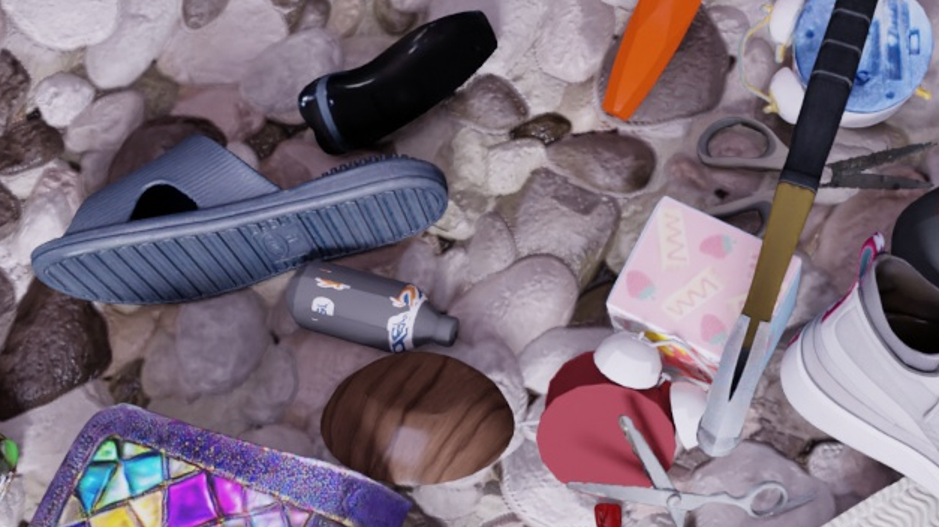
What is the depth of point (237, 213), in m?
0.85
